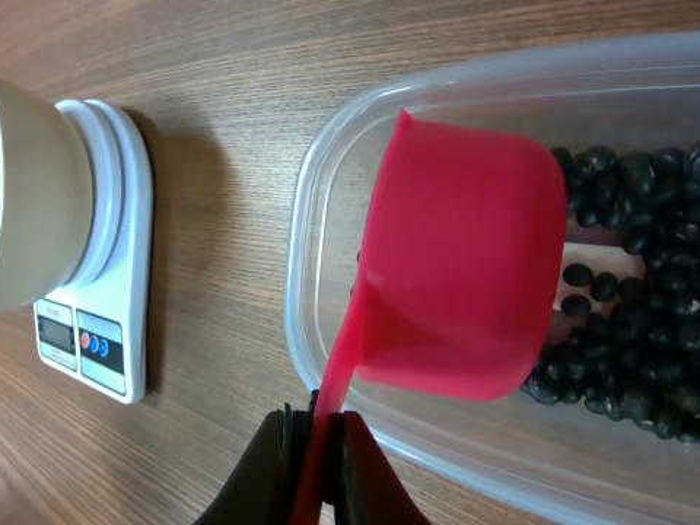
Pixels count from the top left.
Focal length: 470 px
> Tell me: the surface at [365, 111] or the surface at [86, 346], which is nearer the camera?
surface at [365, 111]
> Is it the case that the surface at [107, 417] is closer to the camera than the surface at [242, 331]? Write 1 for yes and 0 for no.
0
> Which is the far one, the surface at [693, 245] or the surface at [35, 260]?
surface at [35, 260]
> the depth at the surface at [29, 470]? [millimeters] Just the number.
455
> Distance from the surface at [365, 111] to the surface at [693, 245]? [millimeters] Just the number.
108
